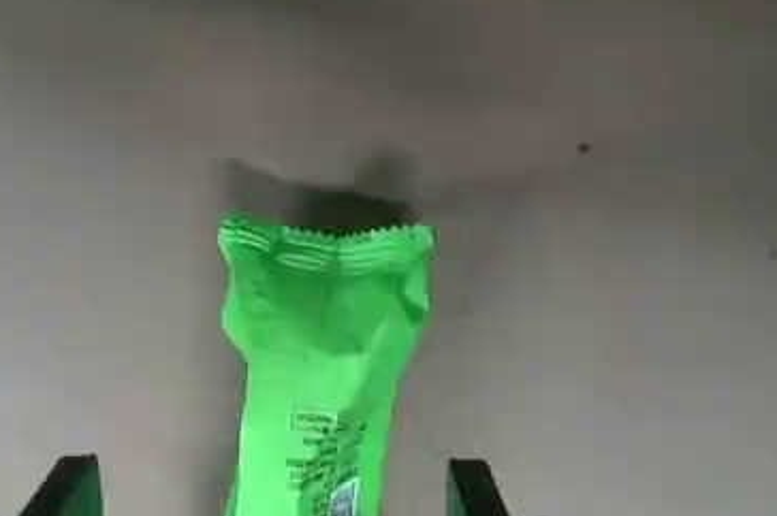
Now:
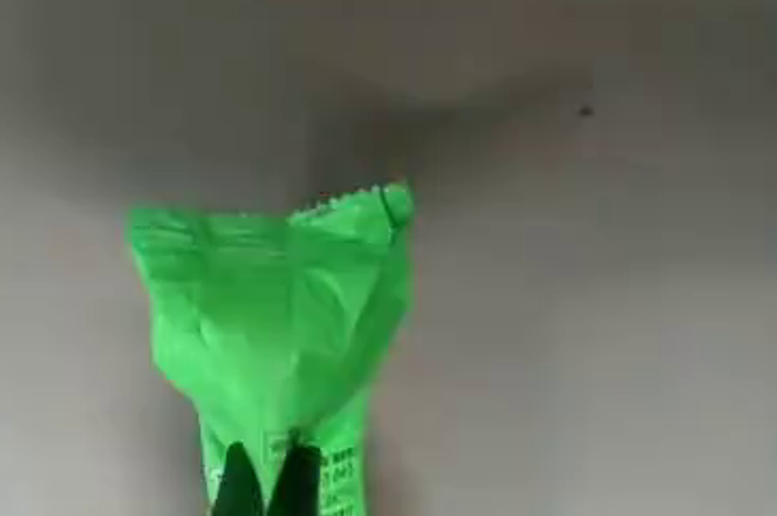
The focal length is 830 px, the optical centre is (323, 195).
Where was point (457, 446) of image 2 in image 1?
[444, 424]
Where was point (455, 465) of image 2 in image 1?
[440, 441]
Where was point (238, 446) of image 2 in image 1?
on the gripper
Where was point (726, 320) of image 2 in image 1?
[698, 336]
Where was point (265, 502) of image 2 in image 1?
on the gripper
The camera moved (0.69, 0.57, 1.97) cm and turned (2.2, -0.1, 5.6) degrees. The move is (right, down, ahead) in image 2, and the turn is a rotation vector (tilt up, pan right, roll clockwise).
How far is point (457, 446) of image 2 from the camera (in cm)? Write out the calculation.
Same point in image 1: (444, 424)
Lens distortion: small
With the camera's turn undone = (444, 424) rotated by (-2.2, 0.1, -5.6) degrees = (470, 446)
Parallax in x = 470 − 457 = 13 px
Pixels from centre = 470 − 323 = 147 px
Depth = (focal length × move right − pixels from centre × move ahead) ÷ parallax = (830 × 0.69 − 147 × 1.97) ÷ 13 = (572.7 − 289.59) ÷ 13 = 283.11 ÷ 13 = 21.8 cm
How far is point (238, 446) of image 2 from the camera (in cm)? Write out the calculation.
Same point in image 1: it moves with the camera, so can't triangulate
Depth by eye ≈ 14.5 cm
